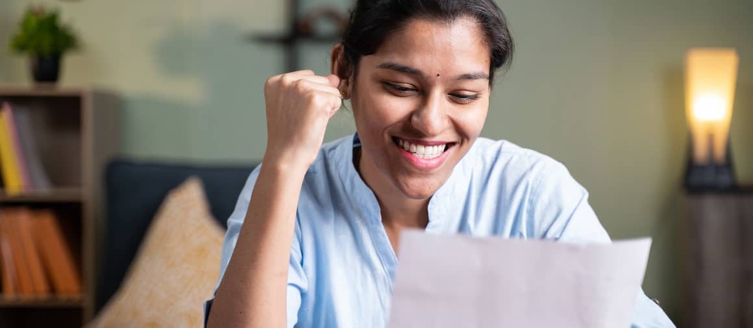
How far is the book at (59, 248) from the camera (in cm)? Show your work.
Edge pixels: (38, 210), (73, 297)
Actual size ≈ 34.0 cm
Size in the image = √((73 - 38)² + (297 - 210)²) = 94 px
Focal length ≈ 710 px
Depth = focal length × actual size / size in the image = 710 × 34.0 / 94 = 256.8 cm
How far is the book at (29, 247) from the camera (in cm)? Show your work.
Edge pixels: (19, 208), (42, 297)
Actual size ≈ 32.5 cm
Size in the image = √((42 - 19)² + (297 - 208)²) = 92 px
Depth = focal length × actual size / size in the image = 710 × 32.5 / 92 = 250.8 cm
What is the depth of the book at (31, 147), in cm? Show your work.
Edge pixels: (18, 105), (39, 190)
Actual size ≈ 32.1 cm
Size in the image = √((39 - 18)² + (190 - 105)²) = 88 px
Depth = focal length × actual size / size in the image = 710 × 32.1 / 88 = 259.0 cm
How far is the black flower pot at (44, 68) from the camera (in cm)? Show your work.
Edge pixels: (30, 68), (61, 68)
Actual size ≈ 11.0 cm
Size in the image = 61 - 30 = 31 px
Depth = focal length × actual size / size in the image = 710 × 11.0 / 31 = 251.9 cm
